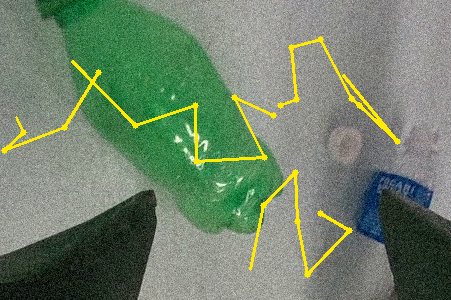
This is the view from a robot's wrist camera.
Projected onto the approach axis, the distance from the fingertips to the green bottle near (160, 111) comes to 3.8 cm.
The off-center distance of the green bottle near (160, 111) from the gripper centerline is 4.6 cm to the left.
